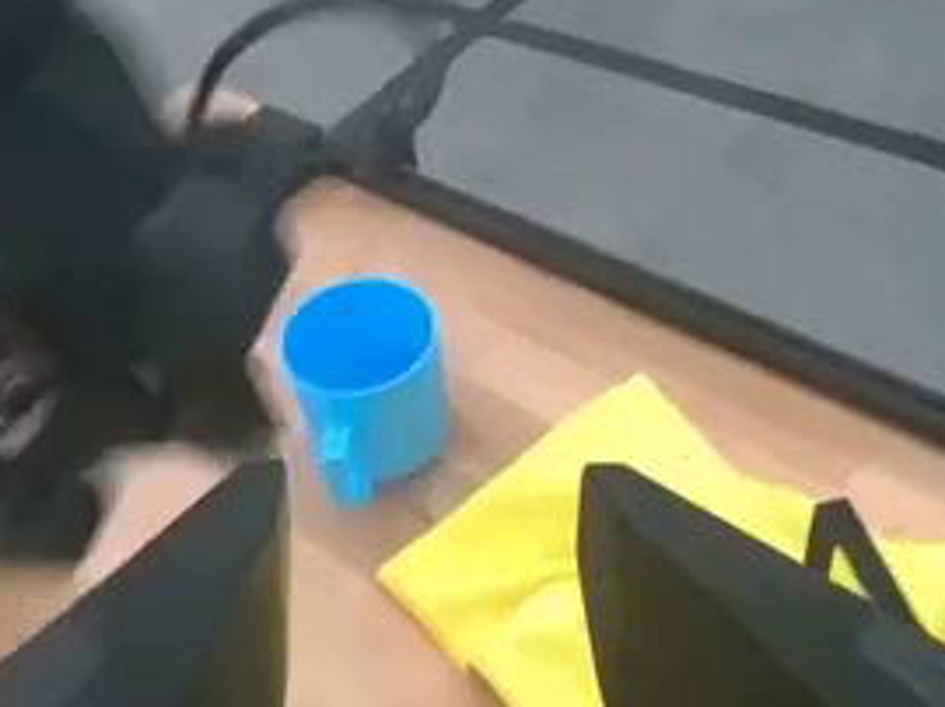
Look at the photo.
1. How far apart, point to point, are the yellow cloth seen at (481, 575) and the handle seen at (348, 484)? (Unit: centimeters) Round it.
roughly 9 cm
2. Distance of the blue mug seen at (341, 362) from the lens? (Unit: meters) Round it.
Around 0.67 m.
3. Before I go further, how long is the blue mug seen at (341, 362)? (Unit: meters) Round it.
close to 0.11 m
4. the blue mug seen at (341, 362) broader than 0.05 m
yes
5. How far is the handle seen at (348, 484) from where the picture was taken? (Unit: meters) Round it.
Looks like 0.62 m.
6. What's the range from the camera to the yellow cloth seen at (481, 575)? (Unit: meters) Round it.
Depth: 0.58 m.
